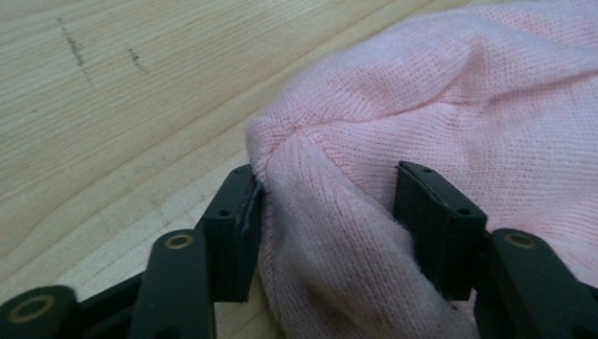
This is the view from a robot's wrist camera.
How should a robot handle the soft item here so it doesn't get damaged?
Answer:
Grip gently, avoid snagging or stretching
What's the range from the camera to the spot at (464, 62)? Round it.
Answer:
The spot at (464, 62) sits about 4in away.
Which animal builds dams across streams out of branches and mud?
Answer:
Beavers build dams out of branches and mud.
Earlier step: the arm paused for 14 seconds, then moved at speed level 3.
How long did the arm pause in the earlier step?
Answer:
14 seconds
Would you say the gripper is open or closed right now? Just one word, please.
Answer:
Open
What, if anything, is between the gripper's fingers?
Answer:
Pink knitted fabric
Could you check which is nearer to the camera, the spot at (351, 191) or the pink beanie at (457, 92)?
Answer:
Going with the spot at (351, 191).
